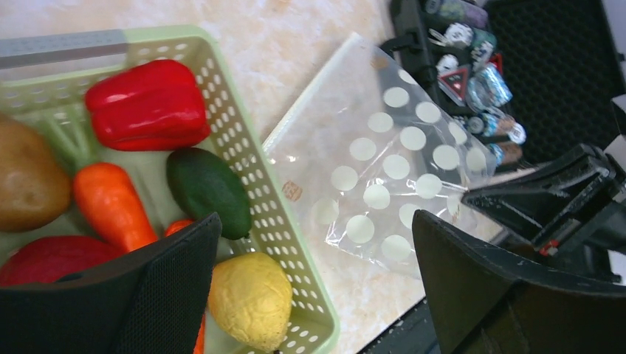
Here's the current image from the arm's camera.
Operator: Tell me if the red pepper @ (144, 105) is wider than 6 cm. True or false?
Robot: True
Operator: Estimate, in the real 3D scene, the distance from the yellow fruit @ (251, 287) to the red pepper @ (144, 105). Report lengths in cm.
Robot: 16.5 cm
